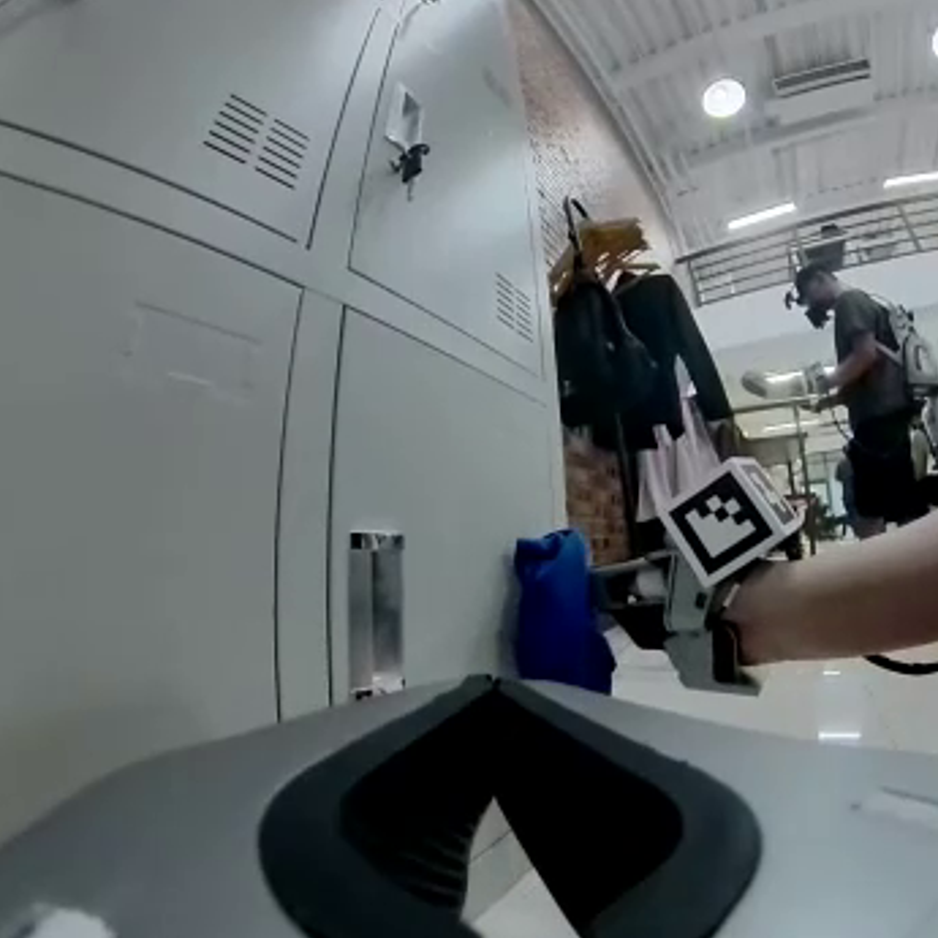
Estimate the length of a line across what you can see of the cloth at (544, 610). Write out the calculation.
Real size ≈ 6.9 cm
Opposite edges: (515, 610), (599, 610)
Size in pixels = 599 - 515 = 84 px
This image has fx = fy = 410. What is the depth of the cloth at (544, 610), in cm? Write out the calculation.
Distance = focal length × real size / size in pixels = 410 × 6.9 / 84 = 33.7 cm
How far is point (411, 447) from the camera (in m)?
0.28
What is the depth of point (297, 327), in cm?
21.8
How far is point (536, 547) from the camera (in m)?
0.34
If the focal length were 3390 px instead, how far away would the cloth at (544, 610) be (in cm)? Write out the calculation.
Distance = focal length × real size / size in pixels = 3390 × 6.9 / 84 = 278.5 cm
